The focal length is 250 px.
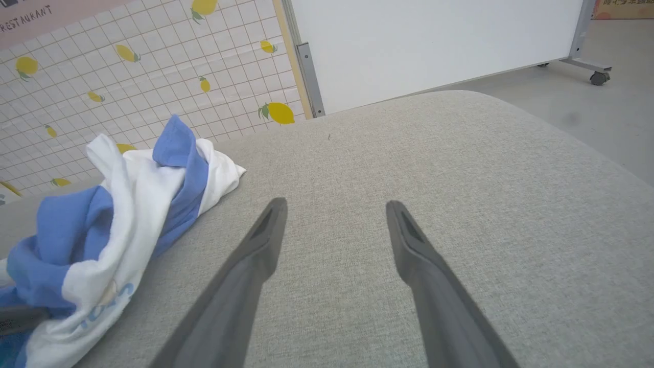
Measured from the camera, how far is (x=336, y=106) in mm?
1090

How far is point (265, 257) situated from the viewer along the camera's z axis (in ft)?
0.27

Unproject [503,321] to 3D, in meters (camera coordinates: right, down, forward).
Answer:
(0.099, 0.078, 0.139)

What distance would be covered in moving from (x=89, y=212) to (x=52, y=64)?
930 millimetres

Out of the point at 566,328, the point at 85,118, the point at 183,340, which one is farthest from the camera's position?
the point at 85,118

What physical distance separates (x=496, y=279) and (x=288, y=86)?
82.5cm

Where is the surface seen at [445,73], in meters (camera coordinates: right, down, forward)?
(0.500, -0.464, 1.064)

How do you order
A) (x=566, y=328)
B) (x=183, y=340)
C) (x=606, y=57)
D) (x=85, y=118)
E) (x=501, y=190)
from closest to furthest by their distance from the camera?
(x=183, y=340)
(x=566, y=328)
(x=501, y=190)
(x=85, y=118)
(x=606, y=57)

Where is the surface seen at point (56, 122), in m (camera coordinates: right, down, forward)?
(-0.941, -0.206, 0.827)

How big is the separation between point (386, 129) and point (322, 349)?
268 millimetres

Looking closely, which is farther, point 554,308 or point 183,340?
point 554,308

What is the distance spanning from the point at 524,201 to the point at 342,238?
157mm

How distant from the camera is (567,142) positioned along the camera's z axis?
0.899 feet

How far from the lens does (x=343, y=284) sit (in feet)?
0.57

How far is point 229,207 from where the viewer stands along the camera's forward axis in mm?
260

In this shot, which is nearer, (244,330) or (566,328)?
(244,330)

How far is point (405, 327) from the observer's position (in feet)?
0.47

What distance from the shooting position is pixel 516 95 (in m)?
1.11

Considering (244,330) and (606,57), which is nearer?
(244,330)

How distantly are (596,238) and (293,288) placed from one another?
0.731ft

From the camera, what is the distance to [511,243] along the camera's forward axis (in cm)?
18.2

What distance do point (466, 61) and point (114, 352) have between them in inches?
51.12

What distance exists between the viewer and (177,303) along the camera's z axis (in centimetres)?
18.4
